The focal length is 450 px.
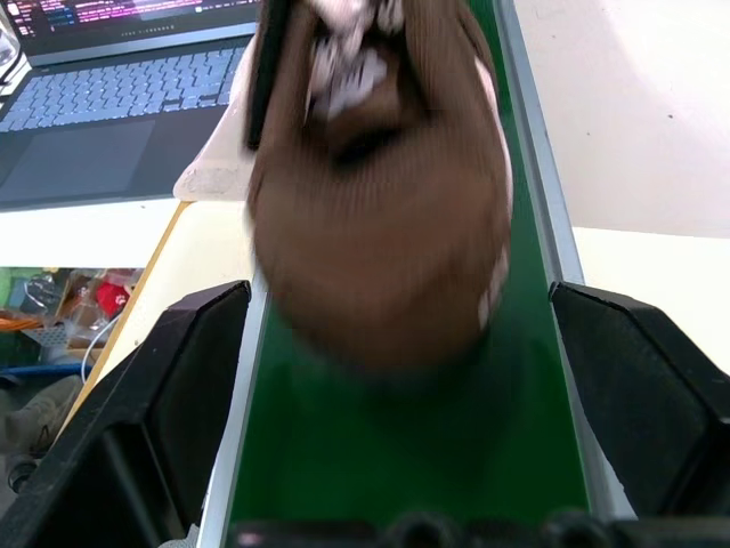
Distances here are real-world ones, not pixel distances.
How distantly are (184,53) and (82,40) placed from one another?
4.69 inches

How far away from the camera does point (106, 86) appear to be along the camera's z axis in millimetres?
475

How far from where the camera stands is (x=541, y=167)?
141mm

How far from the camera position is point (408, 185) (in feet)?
0.302

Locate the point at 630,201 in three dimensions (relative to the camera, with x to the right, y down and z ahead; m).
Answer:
(0.125, -0.035, 0.211)

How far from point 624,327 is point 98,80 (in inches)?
22.54

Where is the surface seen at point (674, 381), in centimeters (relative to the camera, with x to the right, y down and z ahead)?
(4.5, 1.5, 6.5)

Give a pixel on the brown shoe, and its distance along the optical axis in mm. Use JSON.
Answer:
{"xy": [382, 194], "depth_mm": 93}

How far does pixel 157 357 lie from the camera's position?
0.221ft

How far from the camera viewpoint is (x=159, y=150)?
0.403 metres

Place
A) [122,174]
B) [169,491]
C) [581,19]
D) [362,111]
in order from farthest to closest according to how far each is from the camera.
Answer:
[122,174]
[581,19]
[362,111]
[169,491]

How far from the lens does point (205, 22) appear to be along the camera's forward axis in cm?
44.9

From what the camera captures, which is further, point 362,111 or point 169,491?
point 362,111

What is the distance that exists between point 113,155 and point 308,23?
14.93 inches

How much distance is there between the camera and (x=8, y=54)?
51.9cm

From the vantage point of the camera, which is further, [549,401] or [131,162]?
[131,162]

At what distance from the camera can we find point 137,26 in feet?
1.524

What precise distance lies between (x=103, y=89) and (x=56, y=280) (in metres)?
0.439
